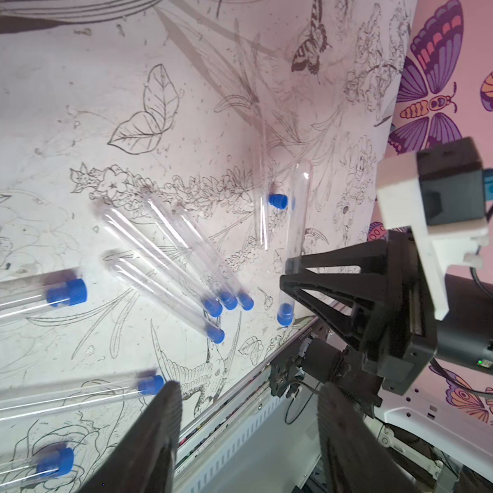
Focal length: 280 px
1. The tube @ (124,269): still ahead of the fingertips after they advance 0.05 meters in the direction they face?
Yes
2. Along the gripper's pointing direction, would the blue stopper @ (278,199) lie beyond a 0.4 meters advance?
No
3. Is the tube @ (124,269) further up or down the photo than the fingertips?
Up
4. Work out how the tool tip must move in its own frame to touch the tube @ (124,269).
0.098 meters to the left; 0.025 meters down; 0.117 meters forward
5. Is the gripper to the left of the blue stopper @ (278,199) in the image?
Yes
